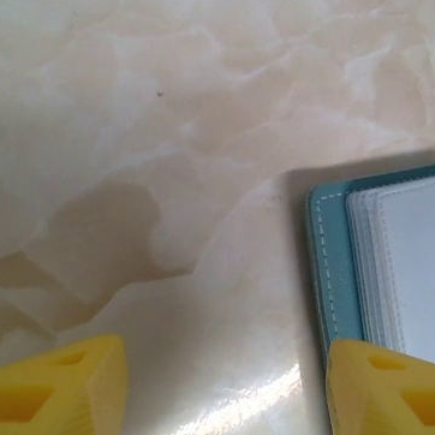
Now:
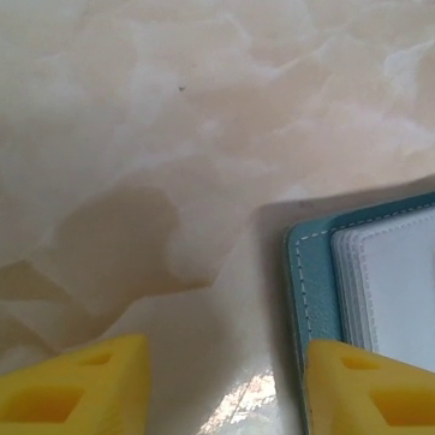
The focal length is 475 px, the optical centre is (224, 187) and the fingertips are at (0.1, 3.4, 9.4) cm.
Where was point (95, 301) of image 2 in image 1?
[85, 288]
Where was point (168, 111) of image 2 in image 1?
[148, 114]
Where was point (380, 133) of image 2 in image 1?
[343, 132]
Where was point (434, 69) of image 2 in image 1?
[390, 73]
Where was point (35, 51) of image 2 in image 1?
[26, 62]
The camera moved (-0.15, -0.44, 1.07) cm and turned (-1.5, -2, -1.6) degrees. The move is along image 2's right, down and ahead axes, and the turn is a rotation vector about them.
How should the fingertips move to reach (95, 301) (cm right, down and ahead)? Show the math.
Match in image 1: (85, 288)
Lens distortion: small
Without the rotation = (85, 288) rotated by (1.5, 2, 1.6) degrees = (101, 271)
Parallax in y = 271 - 301 = -30 px
Pixels from centre = 271 - 187 = 84 px
Depth = (focal length · move down - pixels from centre · move ahead) / parallax = (475 · (-0.44) - 84 · 1.07) / (-30) = (-209 - 89.88) / (-30) = -298.88 / (-30) = 10.0 cm
Right of the camera = (x - centre x) · depth / focal length = (95 - 224) · 10.0 / 475 = -2.7 cm
Down from the camera = (y - centre y) · depth / focal length = (301 - 187) · 10.0 / 475 = 2.4 cm
From the fingertips = (right, down, depth) - fingertips = (-2.7, 2.4, 10.0) - (0.1, 3.4, 9.4) = (-2.8, -1.0, 0.6) cm
Would the fingertips close on that exact spot? maybe
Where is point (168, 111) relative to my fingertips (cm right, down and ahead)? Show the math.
Match in image 1: (148, 114)
Lens distortion: small
Without the rotation = (148, 114) rotated by (1.5, 2, 1.6) degrees = (167, 100)
Parallax in y = 100 - 111 = -11 px
Pixels from centre = 100 - 187 = -87 px
Depth = (focal length · move down - pixels from centre · move ahead) / parallax = (475 · (-0.44) - (-87) · 1.07) / (-11) = (-209 - (-93.09)) / (-11) = -115.91 / (-11) = 10.5 cm
Right of the camera = (x - centre x) · depth / focal length = (168 - 224) · 10.5 / 475 = -1.2 cm
Down from the camera = (y - centre y) · depth / focal length = (111 - 187) · 10.5 / 475 = -1.7 cm
From the fingertips = (right, down, depth) - fingertips = (-1.2, -1.7, 10.5) - (0.1, 3.4, 9.4) = (-1.3, -5.1, 1.1) cm
Would the fingertips close on that exact spot? no
